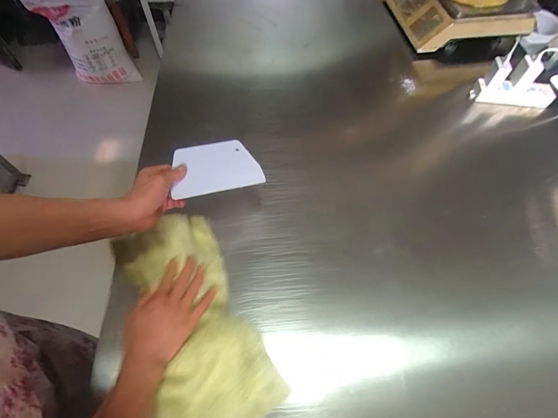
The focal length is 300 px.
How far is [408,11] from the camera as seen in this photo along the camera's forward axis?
3.307 feet

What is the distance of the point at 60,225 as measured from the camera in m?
0.369

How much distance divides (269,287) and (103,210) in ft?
0.907

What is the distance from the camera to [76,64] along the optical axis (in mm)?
2003

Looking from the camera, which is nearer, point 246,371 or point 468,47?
point 246,371

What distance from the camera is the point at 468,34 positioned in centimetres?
87.8

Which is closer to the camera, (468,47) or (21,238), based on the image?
(21,238)

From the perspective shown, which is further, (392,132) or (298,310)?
(392,132)

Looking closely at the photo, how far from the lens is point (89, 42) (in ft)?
6.145

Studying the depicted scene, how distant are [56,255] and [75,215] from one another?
5.004 ft

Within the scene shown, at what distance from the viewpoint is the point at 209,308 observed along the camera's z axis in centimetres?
46.9

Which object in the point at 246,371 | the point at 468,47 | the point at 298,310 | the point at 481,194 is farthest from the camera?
the point at 481,194

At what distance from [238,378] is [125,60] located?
2.317 m

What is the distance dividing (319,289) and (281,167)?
0.900 feet

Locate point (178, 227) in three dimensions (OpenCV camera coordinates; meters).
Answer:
(-0.177, 0.032, 0.529)

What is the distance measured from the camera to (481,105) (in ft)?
2.602

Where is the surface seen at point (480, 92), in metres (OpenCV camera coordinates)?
(0.518, -0.299, 0.771)

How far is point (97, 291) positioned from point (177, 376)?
1.562 metres

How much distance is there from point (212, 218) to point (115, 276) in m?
0.188

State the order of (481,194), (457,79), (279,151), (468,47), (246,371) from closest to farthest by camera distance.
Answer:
(246,371) < (279,151) < (468,47) < (457,79) < (481,194)

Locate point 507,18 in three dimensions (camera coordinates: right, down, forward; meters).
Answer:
(0.659, -0.552, 0.867)

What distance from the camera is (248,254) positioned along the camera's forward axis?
0.539m

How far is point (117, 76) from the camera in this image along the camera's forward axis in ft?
6.615
